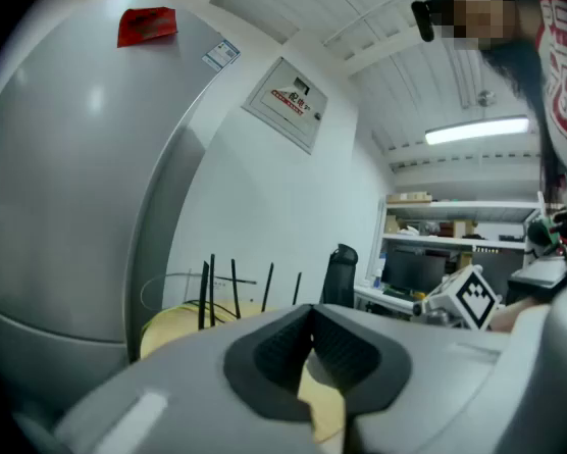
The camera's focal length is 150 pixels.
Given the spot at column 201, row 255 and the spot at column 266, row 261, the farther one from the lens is the spot at column 266, row 261.
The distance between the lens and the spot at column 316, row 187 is 90cm.
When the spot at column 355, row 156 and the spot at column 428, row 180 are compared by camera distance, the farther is the spot at column 428, row 180.
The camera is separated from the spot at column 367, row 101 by 142cm.
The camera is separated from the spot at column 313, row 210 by 89cm.
